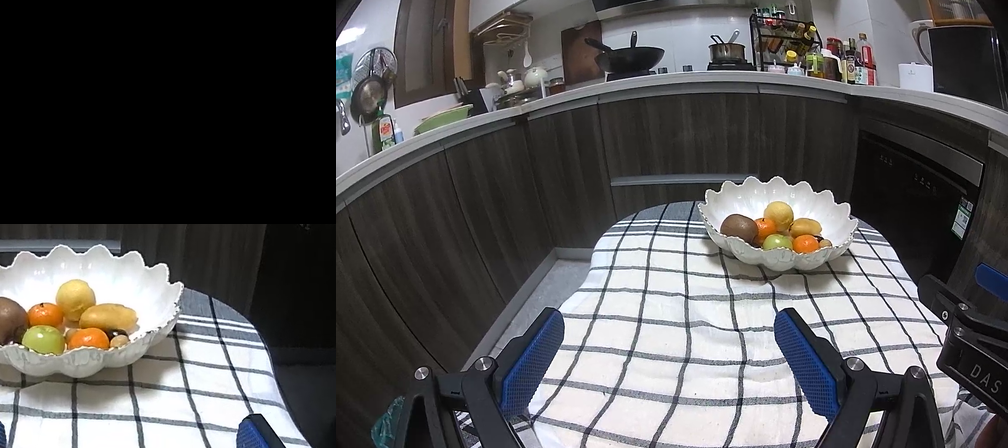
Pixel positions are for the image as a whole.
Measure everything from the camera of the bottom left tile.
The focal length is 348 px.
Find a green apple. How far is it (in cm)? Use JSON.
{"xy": [43, 339], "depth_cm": 36.7}
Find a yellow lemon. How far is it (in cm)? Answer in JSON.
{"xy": [77, 299], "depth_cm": 43.9}
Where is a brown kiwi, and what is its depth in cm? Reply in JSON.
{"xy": [3, 319], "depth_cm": 38.8}
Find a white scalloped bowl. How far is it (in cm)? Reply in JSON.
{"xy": [116, 274], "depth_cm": 53.1}
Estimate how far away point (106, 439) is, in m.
0.310
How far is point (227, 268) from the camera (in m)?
0.982
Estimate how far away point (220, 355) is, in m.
0.427
